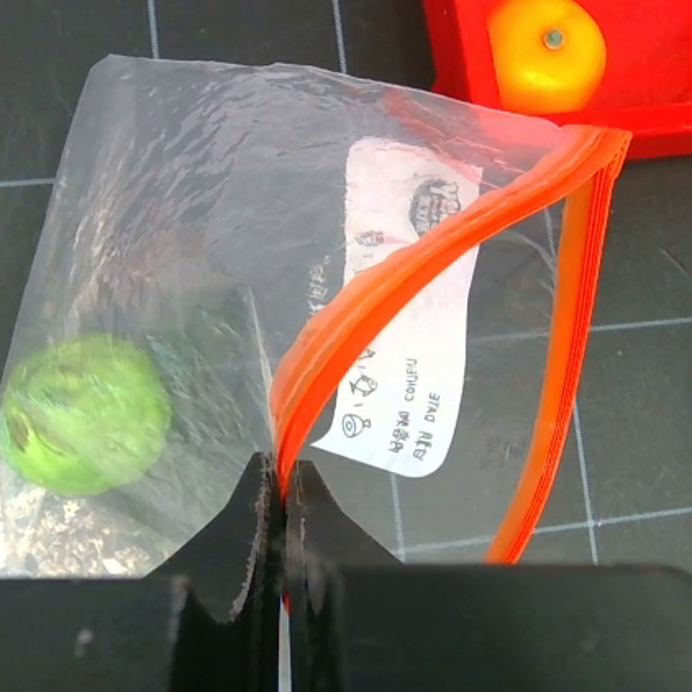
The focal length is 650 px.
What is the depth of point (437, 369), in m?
0.258
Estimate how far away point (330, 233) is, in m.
0.269
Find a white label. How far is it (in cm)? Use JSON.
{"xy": [386, 392], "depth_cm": 25.9}
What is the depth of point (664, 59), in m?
0.378
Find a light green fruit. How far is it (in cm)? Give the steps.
Pixel: (84, 410)
Edges: (58, 345), (106, 490)
Span in pixels = sqrt((106 - 58)^2 + (490 - 345)^2) = 153 px
Actual span ≈ 7.4 cm
Distance from the camera = focal length * actual span / span in pixels = 650 * 7.4 / 153 = 31.4 cm
